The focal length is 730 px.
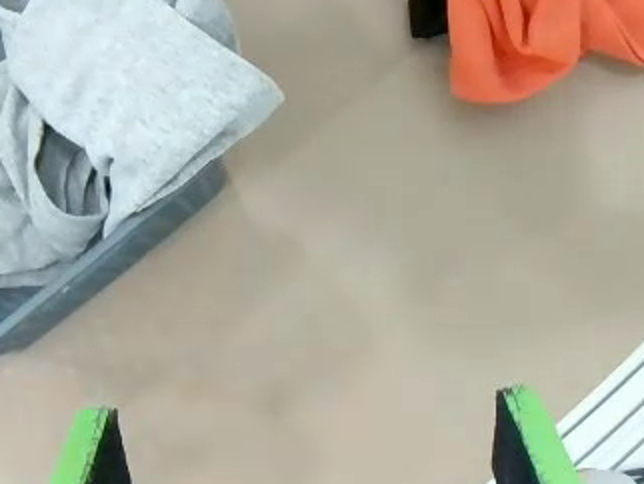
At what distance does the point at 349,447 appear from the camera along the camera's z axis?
18.36 inches

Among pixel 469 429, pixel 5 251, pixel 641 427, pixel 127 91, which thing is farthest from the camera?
pixel 641 427

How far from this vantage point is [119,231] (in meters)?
0.354

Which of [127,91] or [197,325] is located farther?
[197,325]

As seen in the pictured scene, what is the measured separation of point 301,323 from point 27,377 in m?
0.193

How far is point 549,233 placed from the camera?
47.9 centimetres

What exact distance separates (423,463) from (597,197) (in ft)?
0.714

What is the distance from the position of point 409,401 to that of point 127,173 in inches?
9.67

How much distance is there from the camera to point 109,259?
399mm

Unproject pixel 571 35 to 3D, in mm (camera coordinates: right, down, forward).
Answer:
(161, -131, 433)

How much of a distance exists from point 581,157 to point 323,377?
0.764ft

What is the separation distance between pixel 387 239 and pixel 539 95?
0.148 metres

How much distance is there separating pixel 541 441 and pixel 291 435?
0.366 metres

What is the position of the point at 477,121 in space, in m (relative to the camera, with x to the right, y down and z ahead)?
(0.106, -0.082, 0.482)

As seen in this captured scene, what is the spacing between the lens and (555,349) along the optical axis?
473 millimetres

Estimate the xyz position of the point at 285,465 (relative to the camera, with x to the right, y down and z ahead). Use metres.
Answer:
(-0.024, 0.148, 0.464)

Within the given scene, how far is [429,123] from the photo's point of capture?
48.1 cm

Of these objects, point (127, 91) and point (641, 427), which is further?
point (641, 427)

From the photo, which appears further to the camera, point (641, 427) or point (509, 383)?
point (641, 427)

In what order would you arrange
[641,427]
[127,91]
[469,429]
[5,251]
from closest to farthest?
[127,91] → [5,251] → [469,429] → [641,427]

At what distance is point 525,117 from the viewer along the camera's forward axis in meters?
0.483

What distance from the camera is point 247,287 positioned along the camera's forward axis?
471 mm

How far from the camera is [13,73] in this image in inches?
15.98
